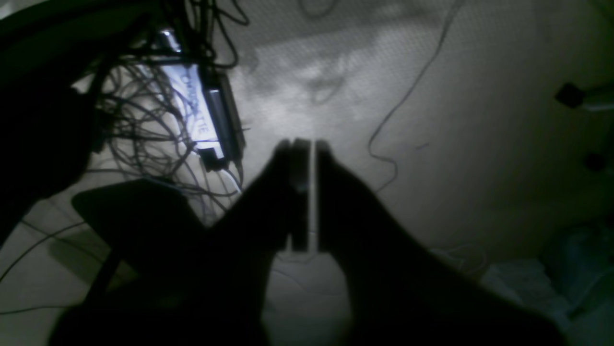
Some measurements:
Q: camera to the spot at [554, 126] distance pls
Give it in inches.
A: 30.6 in
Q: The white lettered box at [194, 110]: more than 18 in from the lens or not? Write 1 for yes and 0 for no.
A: 1
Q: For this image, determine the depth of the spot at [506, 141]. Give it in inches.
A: 31.0 in
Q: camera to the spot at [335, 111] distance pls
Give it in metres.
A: 0.665 m
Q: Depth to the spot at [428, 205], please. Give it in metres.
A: 0.894 m
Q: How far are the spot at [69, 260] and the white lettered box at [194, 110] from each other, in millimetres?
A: 654 mm
